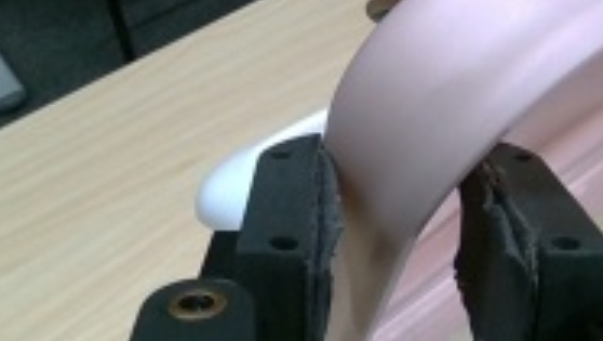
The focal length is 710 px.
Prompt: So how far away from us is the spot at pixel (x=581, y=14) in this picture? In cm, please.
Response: 8.1 centimetres.

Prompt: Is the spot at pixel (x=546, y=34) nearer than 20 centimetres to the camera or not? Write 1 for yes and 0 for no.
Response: 1

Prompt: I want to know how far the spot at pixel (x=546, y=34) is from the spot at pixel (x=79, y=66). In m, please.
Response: 1.581 metres.

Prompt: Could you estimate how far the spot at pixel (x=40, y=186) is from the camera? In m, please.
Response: 0.458 metres.

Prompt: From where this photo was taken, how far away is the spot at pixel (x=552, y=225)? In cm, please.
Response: 7.9 centimetres.

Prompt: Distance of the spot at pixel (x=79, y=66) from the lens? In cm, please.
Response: 156.2 centimetres.

